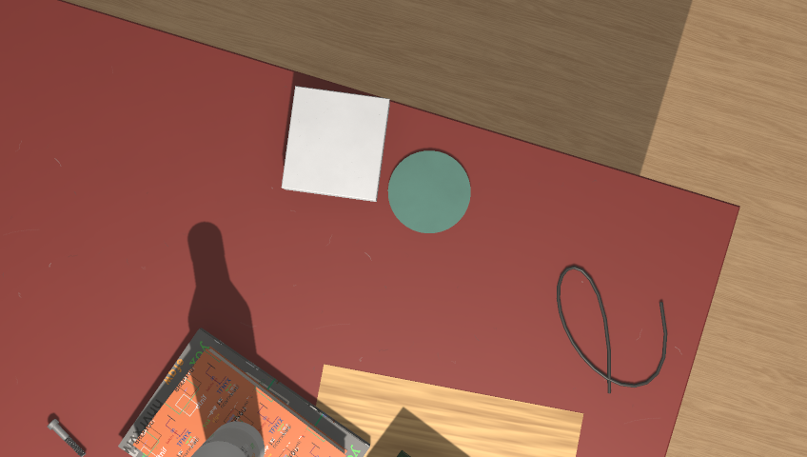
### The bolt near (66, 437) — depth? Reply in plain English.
Estimated at 47.1 in.

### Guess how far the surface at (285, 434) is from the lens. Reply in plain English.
It's about 45.8 in away.

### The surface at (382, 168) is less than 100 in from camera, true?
Yep

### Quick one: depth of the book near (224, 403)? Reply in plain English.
The camera is 45.8 in from the book near (224, 403).

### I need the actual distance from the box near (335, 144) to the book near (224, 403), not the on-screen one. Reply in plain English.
Approximately 11.8 in.

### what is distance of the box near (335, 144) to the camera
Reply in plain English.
I'd estimate 45.9 in.

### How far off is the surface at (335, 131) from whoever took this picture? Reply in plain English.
It's about 45.9 in away.

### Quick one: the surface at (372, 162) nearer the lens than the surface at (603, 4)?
Yep

